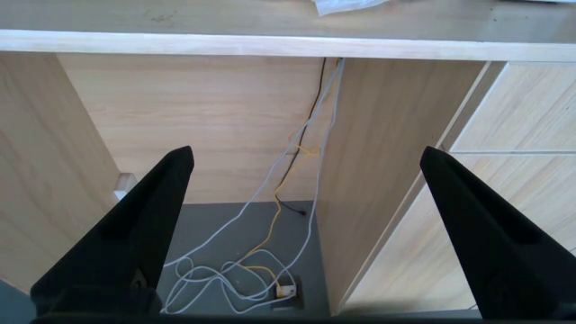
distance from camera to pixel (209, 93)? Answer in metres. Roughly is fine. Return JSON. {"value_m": 0.87}
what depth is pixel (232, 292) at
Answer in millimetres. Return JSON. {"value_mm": 1056}
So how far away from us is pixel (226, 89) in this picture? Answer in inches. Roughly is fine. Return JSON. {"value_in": 34}
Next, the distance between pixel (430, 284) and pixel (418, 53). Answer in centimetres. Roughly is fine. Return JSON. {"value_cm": 68}
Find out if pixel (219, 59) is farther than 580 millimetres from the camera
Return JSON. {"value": true}
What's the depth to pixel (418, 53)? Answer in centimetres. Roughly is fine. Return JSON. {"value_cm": 26}
